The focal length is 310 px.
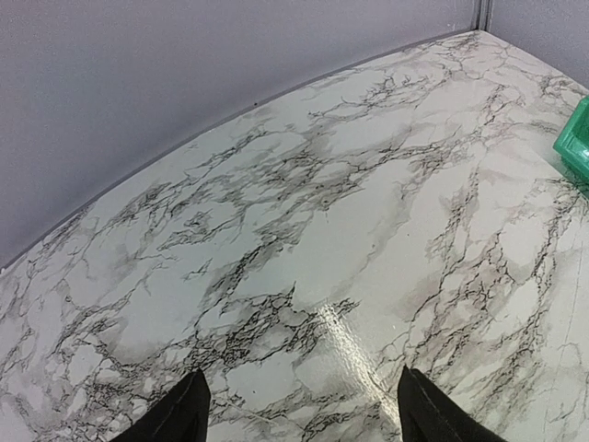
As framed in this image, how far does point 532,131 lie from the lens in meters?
0.311

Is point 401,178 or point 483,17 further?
point 483,17

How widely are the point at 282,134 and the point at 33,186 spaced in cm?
39.0

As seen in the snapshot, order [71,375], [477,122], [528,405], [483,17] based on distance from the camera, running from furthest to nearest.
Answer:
[483,17] > [477,122] > [71,375] > [528,405]

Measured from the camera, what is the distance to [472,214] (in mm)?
268

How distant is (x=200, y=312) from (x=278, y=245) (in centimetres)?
9.7

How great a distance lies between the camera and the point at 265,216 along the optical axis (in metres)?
0.315

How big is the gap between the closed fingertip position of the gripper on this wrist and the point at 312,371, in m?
0.142

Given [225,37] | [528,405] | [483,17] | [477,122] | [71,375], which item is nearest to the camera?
[528,405]

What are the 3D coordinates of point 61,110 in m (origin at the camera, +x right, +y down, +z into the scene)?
(-0.320, -0.157, 0.311)

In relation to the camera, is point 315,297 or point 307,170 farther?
point 307,170

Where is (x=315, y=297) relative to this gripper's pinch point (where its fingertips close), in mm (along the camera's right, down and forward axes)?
(12, 6, 163)

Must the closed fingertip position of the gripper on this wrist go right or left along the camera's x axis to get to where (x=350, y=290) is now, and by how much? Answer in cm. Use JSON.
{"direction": "right", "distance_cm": 4.1}

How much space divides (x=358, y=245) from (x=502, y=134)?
23.9 cm

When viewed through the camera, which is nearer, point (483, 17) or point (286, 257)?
point (286, 257)

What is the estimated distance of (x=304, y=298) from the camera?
258mm

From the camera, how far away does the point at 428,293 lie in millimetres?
237

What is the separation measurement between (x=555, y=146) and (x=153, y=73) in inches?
19.81

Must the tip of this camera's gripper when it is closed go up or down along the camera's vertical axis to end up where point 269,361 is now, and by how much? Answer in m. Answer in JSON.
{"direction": "down", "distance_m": 0.054}

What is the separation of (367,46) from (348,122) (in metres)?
0.215

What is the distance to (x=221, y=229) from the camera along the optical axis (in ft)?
1.039

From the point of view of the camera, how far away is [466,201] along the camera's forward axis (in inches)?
10.91

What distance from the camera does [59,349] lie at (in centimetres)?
27.0

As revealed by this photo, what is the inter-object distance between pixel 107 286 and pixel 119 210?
0.115 meters

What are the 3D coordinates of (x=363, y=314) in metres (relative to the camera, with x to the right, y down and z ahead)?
(0.050, 0.070, 0.240)

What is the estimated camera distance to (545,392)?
0.167m

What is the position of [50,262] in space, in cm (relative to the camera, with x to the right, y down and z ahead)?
(-36.5, 5.2, 35.0)
